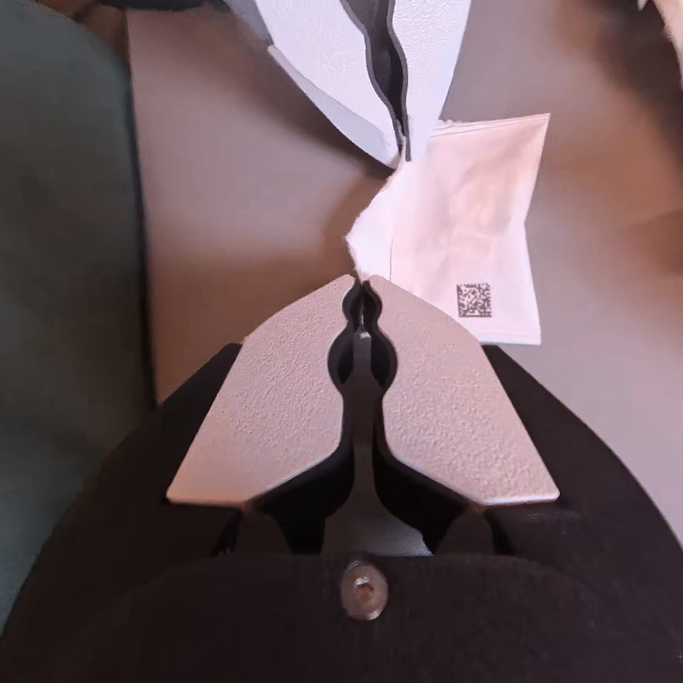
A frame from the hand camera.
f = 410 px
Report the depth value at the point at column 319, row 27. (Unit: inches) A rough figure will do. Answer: 4
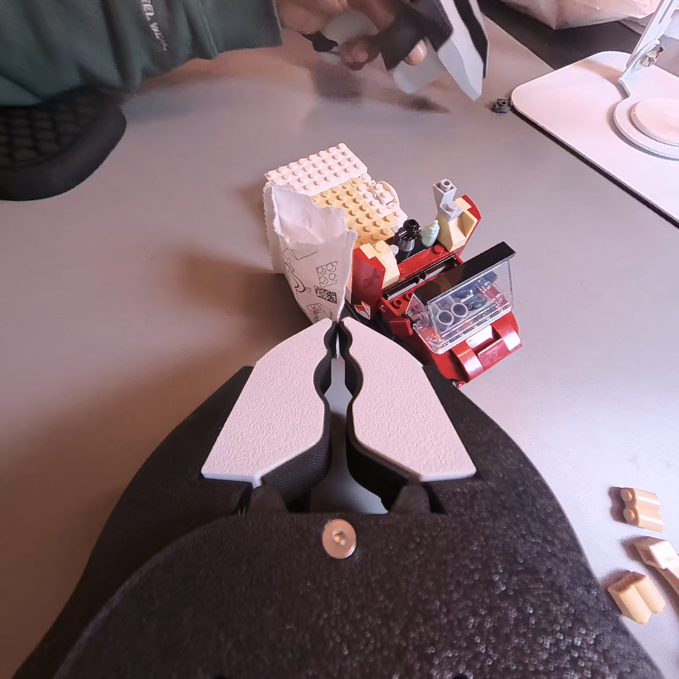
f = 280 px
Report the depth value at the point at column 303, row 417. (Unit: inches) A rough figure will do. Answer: 3
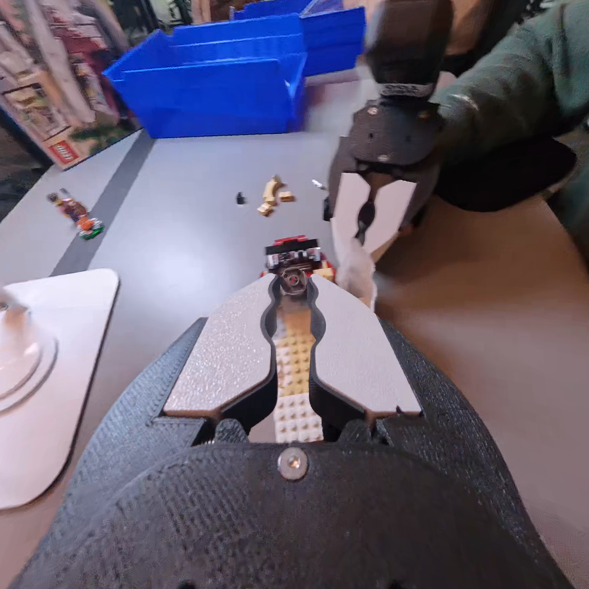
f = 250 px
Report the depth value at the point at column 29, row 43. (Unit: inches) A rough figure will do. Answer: 14
